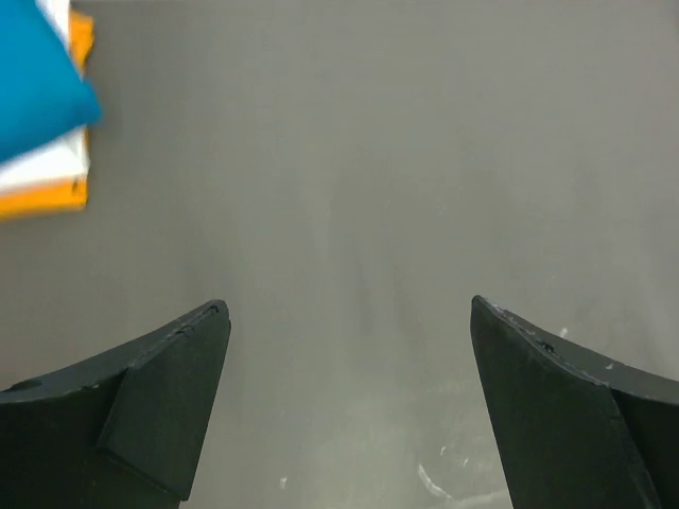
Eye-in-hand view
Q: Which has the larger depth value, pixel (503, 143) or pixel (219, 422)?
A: Pixel (503, 143).
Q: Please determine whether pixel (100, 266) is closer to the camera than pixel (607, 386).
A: Nope.
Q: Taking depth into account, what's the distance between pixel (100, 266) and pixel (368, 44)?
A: 34.2 cm.
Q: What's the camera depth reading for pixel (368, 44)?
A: 44.0 cm.
